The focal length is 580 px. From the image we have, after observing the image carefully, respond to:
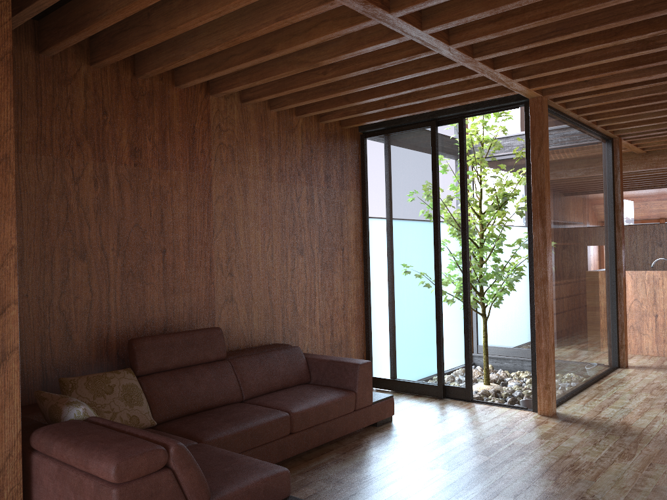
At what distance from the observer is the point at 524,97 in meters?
4.24

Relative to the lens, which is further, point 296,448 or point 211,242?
point 211,242

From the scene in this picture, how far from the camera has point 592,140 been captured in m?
5.34

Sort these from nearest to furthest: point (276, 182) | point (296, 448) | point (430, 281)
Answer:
1. point (296, 448)
2. point (276, 182)
3. point (430, 281)

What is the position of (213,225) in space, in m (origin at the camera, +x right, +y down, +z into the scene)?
(-0.81, -0.16, 3.94)

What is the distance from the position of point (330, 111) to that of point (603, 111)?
7.18 feet

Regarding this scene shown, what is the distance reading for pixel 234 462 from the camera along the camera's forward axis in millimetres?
2488

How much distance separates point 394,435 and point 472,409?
87 centimetres

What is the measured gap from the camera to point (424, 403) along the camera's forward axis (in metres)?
4.62

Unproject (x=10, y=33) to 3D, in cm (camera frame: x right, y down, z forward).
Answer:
(-120, -81, 219)

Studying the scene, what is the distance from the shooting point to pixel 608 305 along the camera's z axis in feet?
18.5

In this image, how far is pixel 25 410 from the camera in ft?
9.35

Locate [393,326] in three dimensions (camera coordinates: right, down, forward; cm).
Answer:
(52, 66, 504)

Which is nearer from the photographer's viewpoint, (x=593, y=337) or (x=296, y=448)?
(x=296, y=448)

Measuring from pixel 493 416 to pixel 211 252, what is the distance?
231 centimetres

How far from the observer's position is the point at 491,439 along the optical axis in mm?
3662

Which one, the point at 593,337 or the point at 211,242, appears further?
the point at 593,337

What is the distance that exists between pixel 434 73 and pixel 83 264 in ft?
8.02

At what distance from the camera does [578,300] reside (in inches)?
194

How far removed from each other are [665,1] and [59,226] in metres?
3.22

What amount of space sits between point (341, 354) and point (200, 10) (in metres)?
3.09

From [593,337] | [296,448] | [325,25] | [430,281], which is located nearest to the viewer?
[325,25]

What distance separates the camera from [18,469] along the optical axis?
7.11 ft
